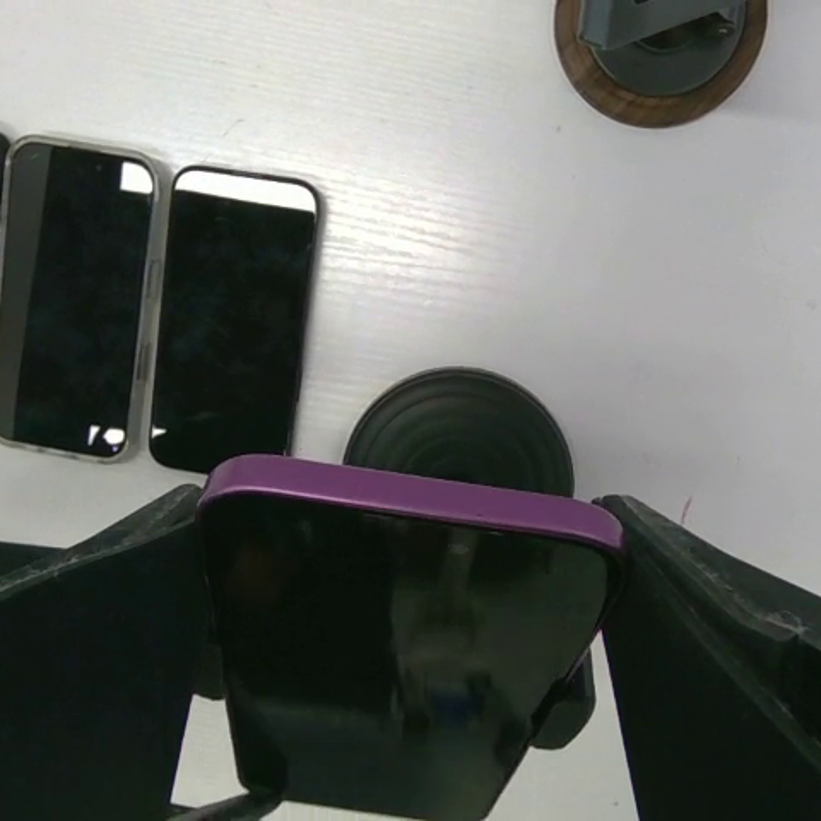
Question: Turning the camera which way, left or right, would fail to move the black phone at column 77, row 187 toward the centre of the frame? Format: JSON
Answer: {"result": "right"}

Question: Would shoving the black phone at column 77, row 187 rightward bring it closer to the middle of the picture? Format: JSON
Answer: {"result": "yes"}

Question: Consider two claims. First: the black phone at column 77, row 187 is farther from the lens than the purple-edged phone at column 414, row 590. Second: the purple-edged phone at column 414, row 590 is farther from the lens than the black phone at column 77, row 187. Which one is wrong, the first claim or the second claim? Format: JSON
Answer: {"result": "the second claim"}

Question: Taking the top-left corner as the origin, which would have the minimum y pixel coordinate, the black phone at column 77, row 187 or the purple-edged phone at column 414, row 590? Format: JSON
Answer: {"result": "the black phone"}

